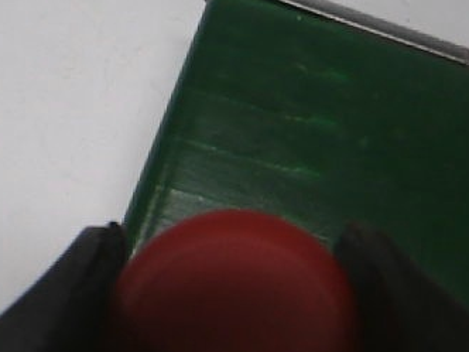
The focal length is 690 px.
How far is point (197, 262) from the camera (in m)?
0.105
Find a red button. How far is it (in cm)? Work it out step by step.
Position in the image: (233, 338)
Edge pixels: (106, 348), (358, 348)
Size in pixels = 358 - 106 = 252 px
True size ≈ 3.8 cm
Depth = focal length · true size / size in pixels = 690 · 3.8 / 252 = 10.4 cm
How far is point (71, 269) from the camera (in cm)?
10.4
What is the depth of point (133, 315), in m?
0.104
